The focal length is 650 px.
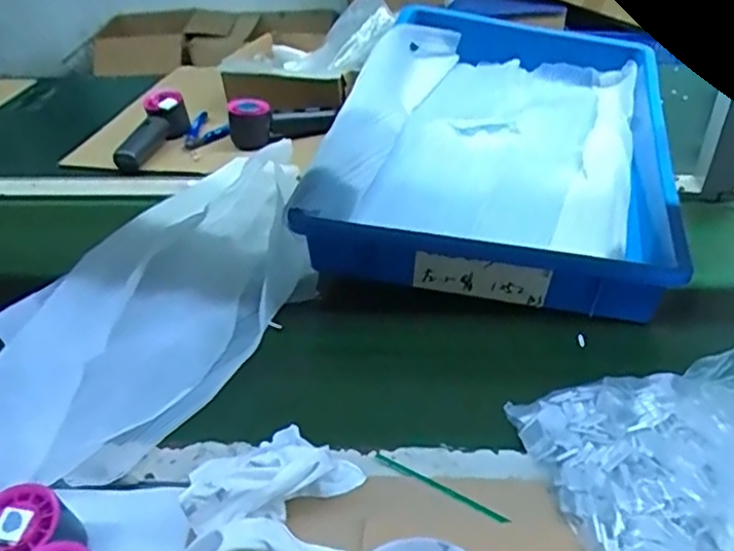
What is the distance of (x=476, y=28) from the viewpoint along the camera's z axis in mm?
1011

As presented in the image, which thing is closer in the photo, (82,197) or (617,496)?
(617,496)

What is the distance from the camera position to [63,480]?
0.479m

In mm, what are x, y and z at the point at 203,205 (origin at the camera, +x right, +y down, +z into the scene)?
(-175, -74, 713)

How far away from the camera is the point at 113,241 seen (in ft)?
2.212

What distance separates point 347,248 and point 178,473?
26.7 centimetres

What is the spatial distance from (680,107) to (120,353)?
0.886m

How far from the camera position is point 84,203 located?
0.881 metres

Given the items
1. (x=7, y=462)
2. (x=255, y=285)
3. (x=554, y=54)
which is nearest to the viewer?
(x=7, y=462)

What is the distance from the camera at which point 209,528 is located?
0.422m

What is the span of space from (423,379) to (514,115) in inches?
18.09

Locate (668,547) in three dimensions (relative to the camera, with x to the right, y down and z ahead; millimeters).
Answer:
(190, 171, 389)

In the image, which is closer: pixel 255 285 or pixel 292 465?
pixel 292 465

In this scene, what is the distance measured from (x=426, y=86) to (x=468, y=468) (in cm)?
65.3

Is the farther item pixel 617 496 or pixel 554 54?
pixel 554 54

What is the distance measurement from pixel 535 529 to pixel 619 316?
25.5 centimetres

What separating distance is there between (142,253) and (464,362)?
1.081ft

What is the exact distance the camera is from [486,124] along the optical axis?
88.6 centimetres

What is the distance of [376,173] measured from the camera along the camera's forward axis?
2.406 feet

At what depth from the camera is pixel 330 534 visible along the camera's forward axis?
1.454 ft

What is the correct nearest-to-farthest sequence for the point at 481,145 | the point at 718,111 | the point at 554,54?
the point at 718,111 → the point at 481,145 → the point at 554,54

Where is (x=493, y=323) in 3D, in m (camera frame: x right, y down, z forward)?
(0.127, 0.048, 0.641)

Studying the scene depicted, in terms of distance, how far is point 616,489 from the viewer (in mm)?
427
